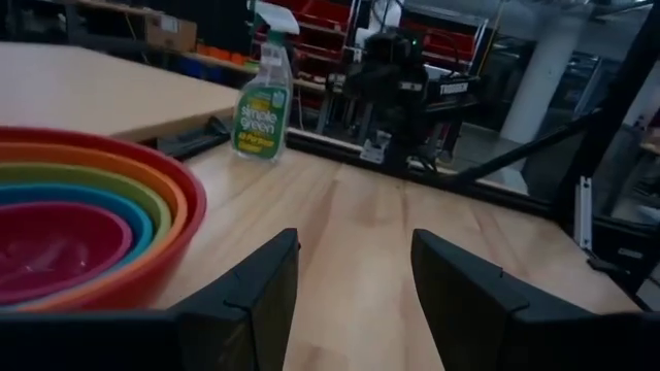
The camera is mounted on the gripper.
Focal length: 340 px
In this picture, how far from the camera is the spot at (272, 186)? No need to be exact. Approx. 23 in.
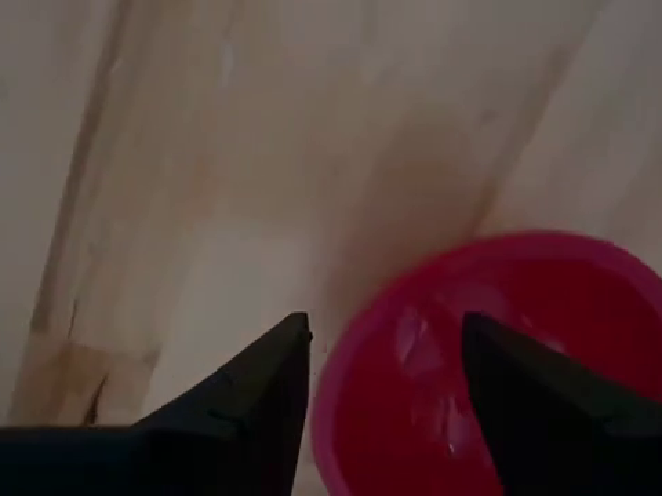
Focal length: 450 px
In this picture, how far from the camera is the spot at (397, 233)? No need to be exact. Approx. 7 in.
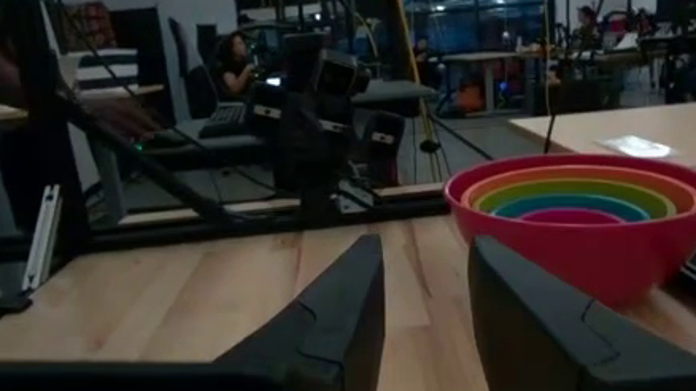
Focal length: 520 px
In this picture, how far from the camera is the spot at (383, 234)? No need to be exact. Approx. 29 in.
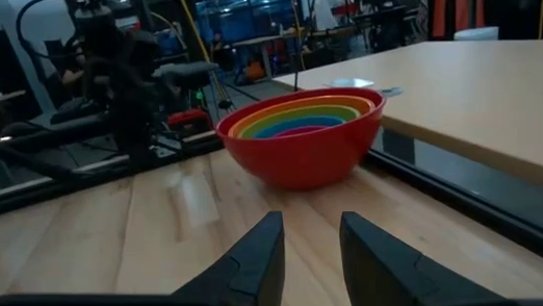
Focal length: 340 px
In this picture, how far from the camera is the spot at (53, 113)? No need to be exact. Approx. 48 in.
